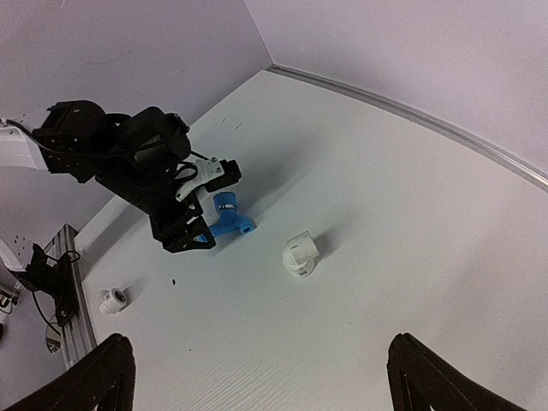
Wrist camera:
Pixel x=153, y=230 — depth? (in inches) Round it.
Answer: 15 inches.
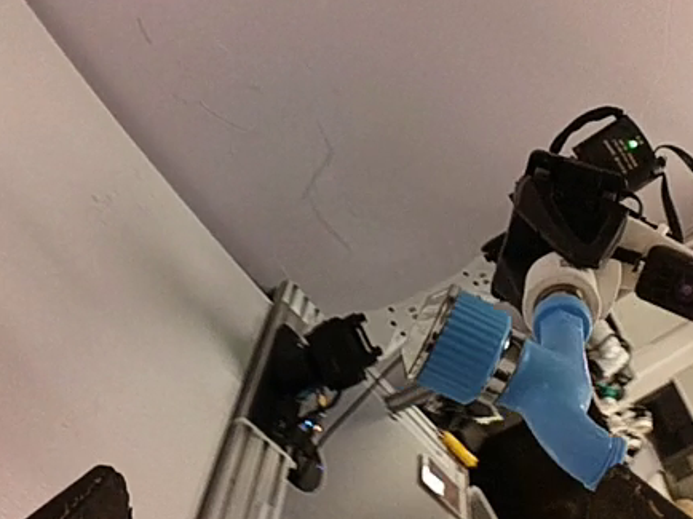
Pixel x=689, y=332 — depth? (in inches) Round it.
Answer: 192 inches.
